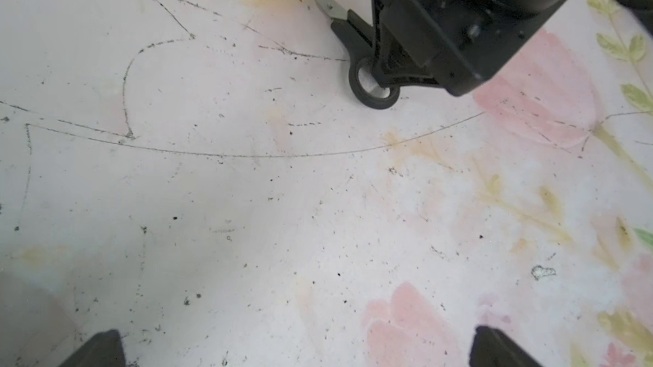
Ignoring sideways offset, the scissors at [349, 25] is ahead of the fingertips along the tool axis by 7 inches.
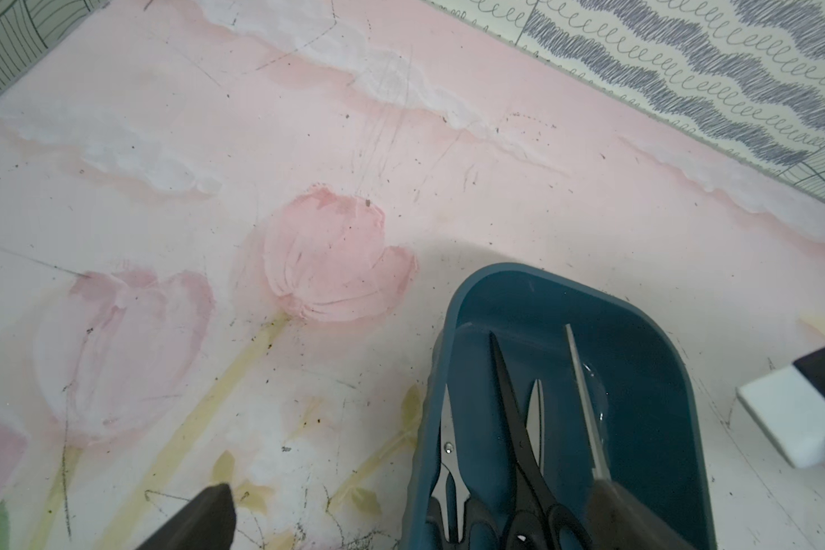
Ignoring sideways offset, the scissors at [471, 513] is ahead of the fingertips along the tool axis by 3 inches.
